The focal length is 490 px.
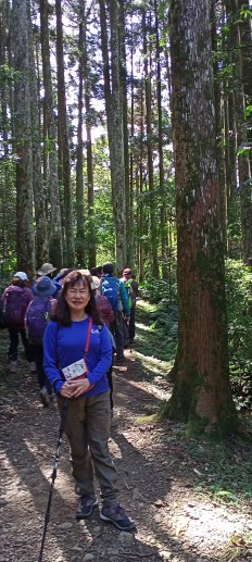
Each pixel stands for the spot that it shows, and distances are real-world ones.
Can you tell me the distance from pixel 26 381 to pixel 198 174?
4.69 metres

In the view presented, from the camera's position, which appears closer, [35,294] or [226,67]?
[35,294]

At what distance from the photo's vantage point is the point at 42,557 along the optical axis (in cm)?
365

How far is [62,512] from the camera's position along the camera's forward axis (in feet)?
14.0

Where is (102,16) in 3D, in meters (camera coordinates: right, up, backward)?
(-0.96, 10.86, -19.96)

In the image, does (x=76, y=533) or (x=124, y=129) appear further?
(x=124, y=129)

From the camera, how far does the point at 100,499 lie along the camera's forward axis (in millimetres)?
4543

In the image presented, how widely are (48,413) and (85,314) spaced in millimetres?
3510

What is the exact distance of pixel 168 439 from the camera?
18.9 feet

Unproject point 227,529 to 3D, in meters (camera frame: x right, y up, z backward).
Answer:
(0.84, -2.06, -4.07)

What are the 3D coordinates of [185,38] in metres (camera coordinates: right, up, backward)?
(0.71, 2.90, -5.81)

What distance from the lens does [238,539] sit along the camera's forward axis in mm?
3905

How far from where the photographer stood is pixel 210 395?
19.1 ft

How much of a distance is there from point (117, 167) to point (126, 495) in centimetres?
1373

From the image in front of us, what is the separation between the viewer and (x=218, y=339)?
5.91 metres

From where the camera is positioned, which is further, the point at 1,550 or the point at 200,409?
the point at 200,409

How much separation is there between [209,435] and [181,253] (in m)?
2.16

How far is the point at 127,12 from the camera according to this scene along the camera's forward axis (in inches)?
1004

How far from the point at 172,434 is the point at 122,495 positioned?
1.31m

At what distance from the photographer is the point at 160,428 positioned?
6092mm

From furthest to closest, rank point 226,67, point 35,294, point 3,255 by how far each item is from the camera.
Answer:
1. point 3,255
2. point 226,67
3. point 35,294

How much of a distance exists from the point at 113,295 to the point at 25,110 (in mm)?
5843

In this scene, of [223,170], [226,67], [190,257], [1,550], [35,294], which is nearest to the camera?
[1,550]
